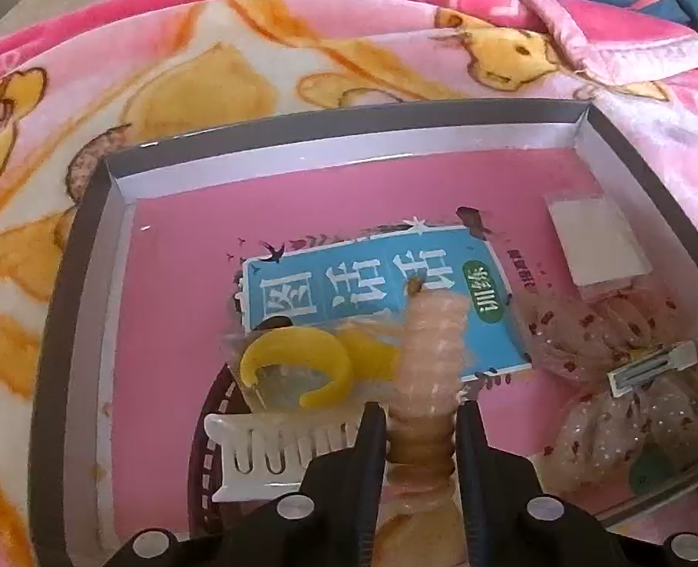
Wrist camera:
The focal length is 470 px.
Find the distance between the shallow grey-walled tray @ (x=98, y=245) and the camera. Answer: about 22.4 centimetres
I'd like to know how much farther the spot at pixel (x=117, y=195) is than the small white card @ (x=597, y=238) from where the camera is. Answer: about 4.0 centimetres
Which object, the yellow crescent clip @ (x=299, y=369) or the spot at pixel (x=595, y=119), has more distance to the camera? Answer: the spot at pixel (x=595, y=119)
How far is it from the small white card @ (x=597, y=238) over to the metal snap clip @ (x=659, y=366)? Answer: about 7.9 centimetres
